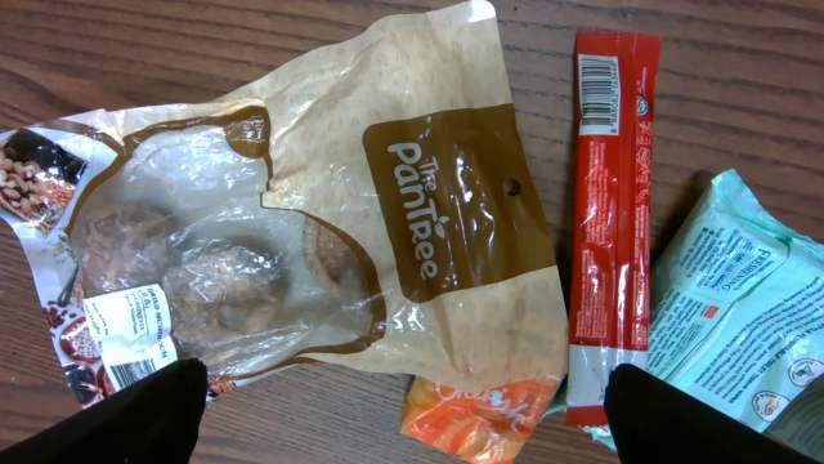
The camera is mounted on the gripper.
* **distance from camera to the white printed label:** 17.7cm
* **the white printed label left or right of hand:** left
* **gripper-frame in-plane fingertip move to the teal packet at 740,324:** right 12.7cm, down 2.7cm
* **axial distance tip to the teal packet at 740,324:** 5.9cm
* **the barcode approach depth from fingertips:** 9.8cm
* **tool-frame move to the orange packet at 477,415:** right 2.9cm, down 7.5cm, forward 5.8cm
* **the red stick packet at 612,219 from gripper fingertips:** 11.0cm
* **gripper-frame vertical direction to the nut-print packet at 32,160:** up
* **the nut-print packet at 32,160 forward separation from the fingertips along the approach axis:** 9.9cm
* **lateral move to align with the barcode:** right 7.4cm
